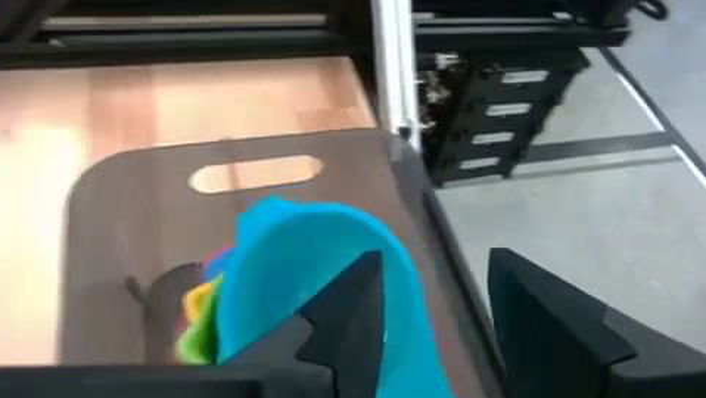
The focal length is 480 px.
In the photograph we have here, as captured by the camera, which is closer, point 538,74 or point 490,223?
point 538,74

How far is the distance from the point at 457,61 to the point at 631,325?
0.367 m

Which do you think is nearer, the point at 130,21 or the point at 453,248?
the point at 453,248

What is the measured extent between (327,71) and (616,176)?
1446 mm

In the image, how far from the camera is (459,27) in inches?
15.13

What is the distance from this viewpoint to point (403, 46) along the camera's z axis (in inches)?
11.95

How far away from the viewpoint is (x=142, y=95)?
0.319 m

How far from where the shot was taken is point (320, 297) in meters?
0.080

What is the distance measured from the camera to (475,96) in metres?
0.424

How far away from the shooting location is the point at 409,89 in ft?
1.007

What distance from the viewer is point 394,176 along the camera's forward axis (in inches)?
12.07

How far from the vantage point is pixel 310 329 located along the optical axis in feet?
0.225

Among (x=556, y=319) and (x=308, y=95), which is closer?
(x=556, y=319)

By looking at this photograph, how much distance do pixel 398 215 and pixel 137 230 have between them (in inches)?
5.66

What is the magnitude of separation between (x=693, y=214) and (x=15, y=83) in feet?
5.668

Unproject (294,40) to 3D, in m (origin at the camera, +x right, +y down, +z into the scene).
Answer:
(-0.043, -0.117, 0.353)

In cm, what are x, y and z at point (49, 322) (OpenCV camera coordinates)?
(-13.8, 5.6, 22.9)
